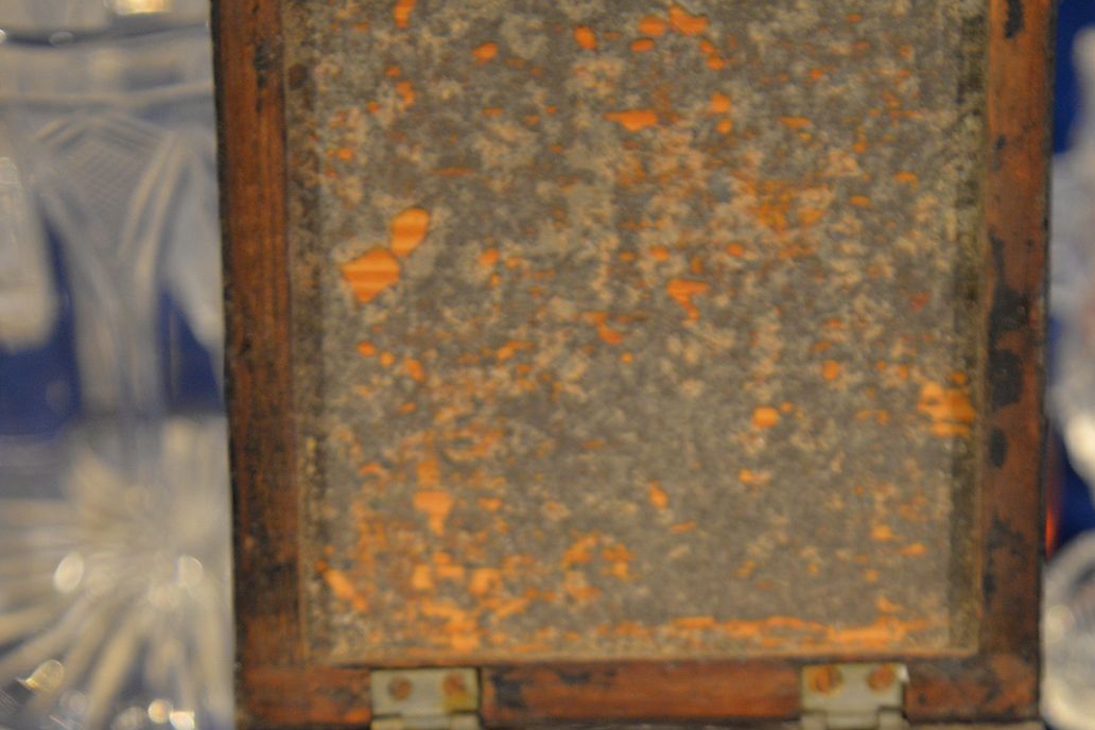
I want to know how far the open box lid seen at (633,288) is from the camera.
~46 cm

